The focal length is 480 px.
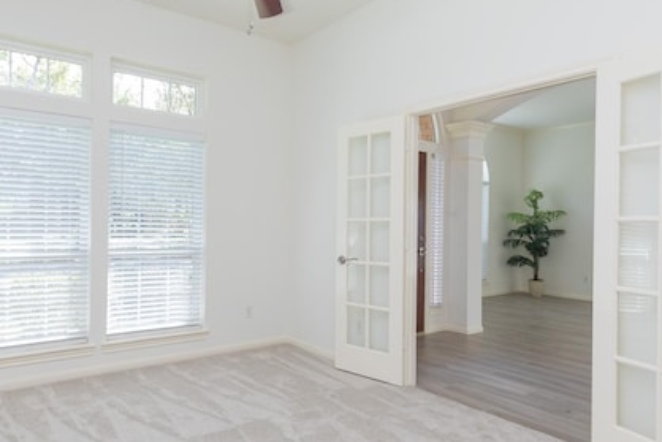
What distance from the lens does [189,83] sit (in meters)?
4.41

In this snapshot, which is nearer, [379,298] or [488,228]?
[379,298]

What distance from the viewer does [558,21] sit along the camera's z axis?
3089mm

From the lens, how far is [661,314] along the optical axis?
2.58 metres

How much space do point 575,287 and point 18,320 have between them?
8542 mm

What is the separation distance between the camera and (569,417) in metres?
3.44

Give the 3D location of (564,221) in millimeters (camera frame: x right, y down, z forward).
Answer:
(4050, -9, 9092)

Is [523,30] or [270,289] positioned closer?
[523,30]

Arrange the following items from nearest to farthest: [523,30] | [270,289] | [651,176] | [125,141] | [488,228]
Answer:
[651,176] → [523,30] → [125,141] → [270,289] → [488,228]

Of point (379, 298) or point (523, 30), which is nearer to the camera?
point (523, 30)

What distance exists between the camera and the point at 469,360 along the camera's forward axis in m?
4.77

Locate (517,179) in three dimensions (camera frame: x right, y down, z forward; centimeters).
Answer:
(344, -79, 957)

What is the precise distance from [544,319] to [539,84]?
4.62 meters

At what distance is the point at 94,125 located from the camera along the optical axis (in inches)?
146

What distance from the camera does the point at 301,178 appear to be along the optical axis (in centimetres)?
500

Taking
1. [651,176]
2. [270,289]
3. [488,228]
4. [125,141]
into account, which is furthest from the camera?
[488,228]

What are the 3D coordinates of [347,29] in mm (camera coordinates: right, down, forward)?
(134, -1782, 4466)

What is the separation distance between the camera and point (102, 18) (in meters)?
3.77

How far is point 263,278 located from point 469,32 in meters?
2.91

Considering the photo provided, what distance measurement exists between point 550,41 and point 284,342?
357 centimetres

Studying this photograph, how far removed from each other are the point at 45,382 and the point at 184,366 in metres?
1.12

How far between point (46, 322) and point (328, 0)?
11.6 feet

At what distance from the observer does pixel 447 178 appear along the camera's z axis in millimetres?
6438
